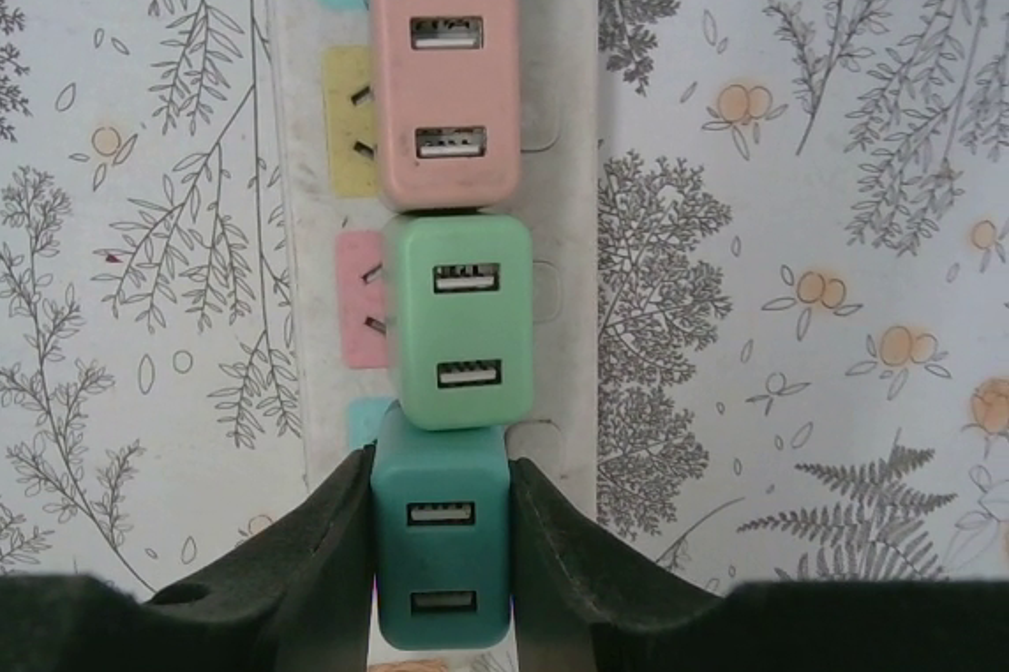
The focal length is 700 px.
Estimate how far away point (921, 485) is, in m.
0.235
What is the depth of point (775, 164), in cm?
20.6
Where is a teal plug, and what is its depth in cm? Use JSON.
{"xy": [441, 484], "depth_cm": 12.4}
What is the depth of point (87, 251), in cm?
19.1
